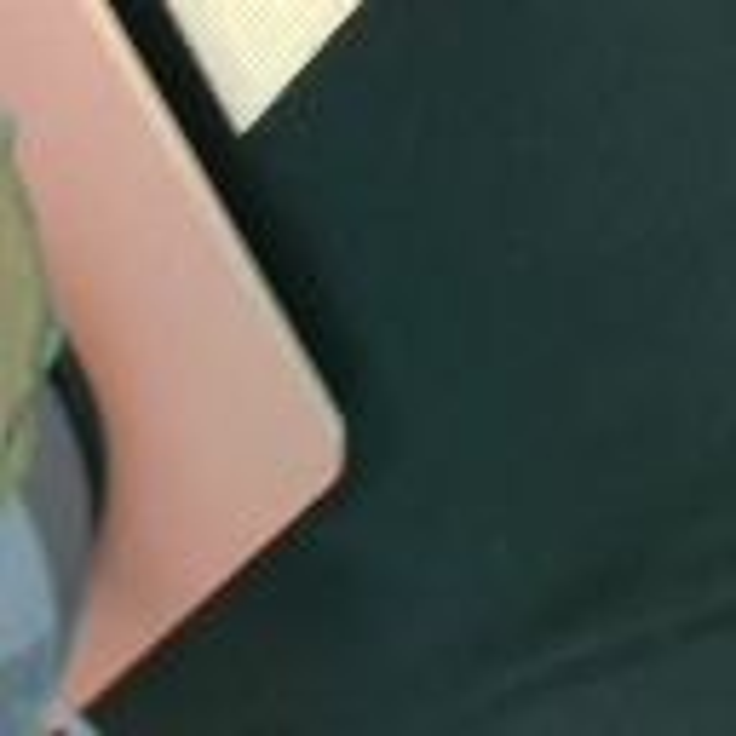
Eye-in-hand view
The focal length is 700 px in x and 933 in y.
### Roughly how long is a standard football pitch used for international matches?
About 100 to 110 metres

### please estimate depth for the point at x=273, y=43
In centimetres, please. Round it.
Roughly 23 cm from the viewpoint.

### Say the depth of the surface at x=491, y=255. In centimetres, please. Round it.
Somewhere near 25 cm.

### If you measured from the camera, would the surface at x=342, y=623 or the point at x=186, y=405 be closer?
The nearer one is the point at x=186, y=405.

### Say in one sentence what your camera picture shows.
It is a blurry close view of a flat pink object with a rounded corner on a dark surface, with greenish and grey things partly visible at the left edge.

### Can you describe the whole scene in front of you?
A flat pinkish object with a rounded corner lies on a dark, greenish-black surface that looks like cloth. At the left edge, parts of a greenish-yellow item and some grey and bluish shapes are in view, and a pale, cream-coloured corner of something shows at the top. The picture is quite blurry.

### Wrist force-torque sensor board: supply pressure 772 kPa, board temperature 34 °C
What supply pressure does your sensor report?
772 kPa

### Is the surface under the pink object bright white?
No, it's dark.

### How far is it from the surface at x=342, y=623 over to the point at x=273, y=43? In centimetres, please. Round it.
The distance is about 18 cm.

